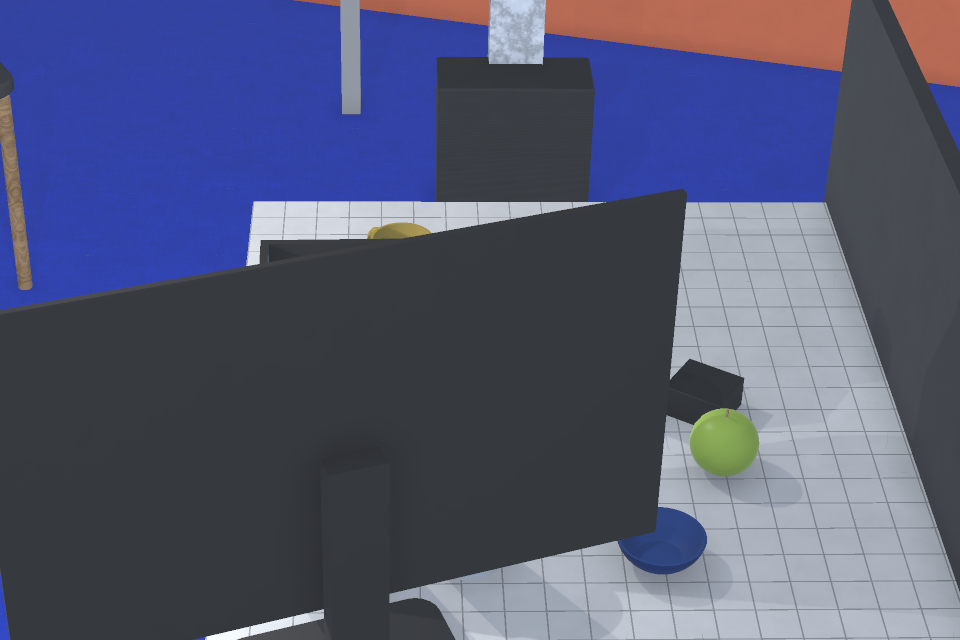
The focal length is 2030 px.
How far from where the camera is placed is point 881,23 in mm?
2386

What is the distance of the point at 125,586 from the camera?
1.76 m

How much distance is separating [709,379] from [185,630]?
734 mm

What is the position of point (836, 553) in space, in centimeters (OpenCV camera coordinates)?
(36.9, 24.2, 210.4)

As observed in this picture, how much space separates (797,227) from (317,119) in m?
2.20

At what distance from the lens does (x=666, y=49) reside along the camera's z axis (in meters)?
5.00

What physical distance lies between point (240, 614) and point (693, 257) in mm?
952

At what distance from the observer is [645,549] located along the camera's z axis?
6.875 feet

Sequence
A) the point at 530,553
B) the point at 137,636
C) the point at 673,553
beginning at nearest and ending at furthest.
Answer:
the point at 137,636, the point at 530,553, the point at 673,553

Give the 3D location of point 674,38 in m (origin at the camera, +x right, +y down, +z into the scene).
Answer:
(0.477, -0.690, 4.986)

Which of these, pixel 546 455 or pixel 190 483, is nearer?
pixel 190 483

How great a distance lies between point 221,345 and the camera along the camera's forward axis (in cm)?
166.2

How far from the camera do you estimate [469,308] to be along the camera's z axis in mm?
1734

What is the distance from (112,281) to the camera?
4086 mm

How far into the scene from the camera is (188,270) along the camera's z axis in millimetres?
4126

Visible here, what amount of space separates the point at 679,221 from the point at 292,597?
486 mm

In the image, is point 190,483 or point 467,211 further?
point 467,211
